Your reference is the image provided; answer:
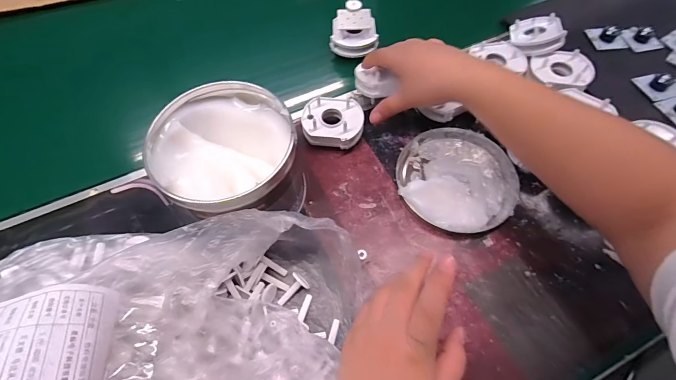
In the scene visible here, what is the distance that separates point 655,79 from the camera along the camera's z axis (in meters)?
0.441

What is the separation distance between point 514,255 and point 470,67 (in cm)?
18.9

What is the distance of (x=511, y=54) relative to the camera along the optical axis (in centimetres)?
43.8

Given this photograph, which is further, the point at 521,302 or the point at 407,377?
the point at 521,302

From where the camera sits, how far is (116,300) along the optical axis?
0.758 feet

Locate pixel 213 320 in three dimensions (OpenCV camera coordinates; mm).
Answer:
(-97, 102, 271)

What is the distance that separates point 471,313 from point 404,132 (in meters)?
0.215

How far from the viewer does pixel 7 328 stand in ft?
0.621

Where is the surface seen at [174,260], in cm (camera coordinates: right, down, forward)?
(-12.0, 5.2, 25.4)

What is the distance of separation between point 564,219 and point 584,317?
0.324 ft

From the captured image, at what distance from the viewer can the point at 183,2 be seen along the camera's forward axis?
64.4 cm

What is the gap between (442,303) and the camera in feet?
0.715

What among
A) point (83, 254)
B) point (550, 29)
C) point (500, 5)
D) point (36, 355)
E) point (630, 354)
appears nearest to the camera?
point (36, 355)

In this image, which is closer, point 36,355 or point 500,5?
point 36,355

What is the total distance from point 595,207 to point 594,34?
0.346 metres

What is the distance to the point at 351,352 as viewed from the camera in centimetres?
24.6

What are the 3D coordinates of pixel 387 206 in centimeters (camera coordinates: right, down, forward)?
(5.3, 1.8, 37.5)

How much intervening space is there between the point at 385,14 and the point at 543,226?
0.753 metres

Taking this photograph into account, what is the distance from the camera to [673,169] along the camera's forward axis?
24.9 centimetres

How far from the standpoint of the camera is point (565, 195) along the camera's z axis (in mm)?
304

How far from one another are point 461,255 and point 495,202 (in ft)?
0.243

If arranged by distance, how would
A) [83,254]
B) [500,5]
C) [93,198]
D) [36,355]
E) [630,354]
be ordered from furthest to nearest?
[500,5] → [93,198] → [630,354] → [83,254] → [36,355]

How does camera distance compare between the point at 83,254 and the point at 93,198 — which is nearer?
the point at 83,254
